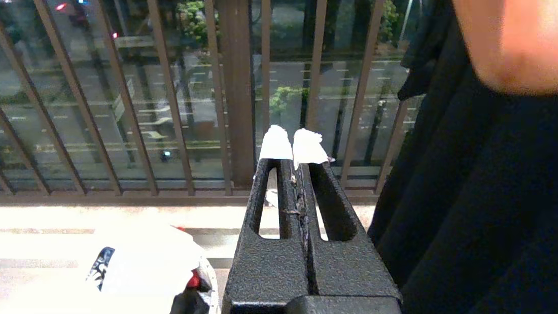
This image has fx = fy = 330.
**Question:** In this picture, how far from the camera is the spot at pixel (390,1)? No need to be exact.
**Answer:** Approximately 744 mm.

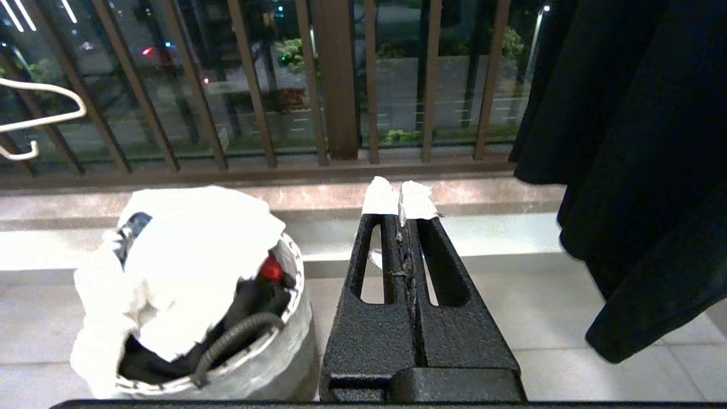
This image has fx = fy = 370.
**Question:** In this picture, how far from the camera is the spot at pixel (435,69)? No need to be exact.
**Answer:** Approximately 784 mm.

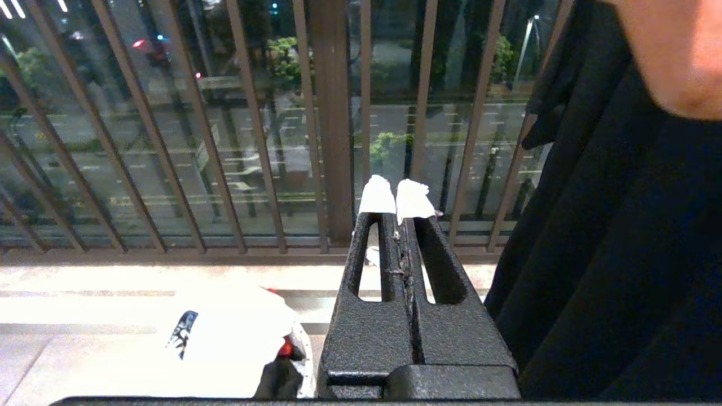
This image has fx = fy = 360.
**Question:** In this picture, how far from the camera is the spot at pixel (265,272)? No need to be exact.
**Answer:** Approximately 1161 mm.

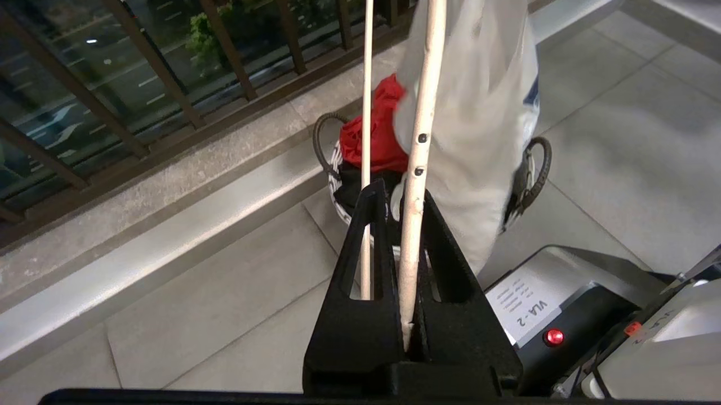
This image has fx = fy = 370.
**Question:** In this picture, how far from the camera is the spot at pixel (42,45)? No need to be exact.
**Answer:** Approximately 545 mm.

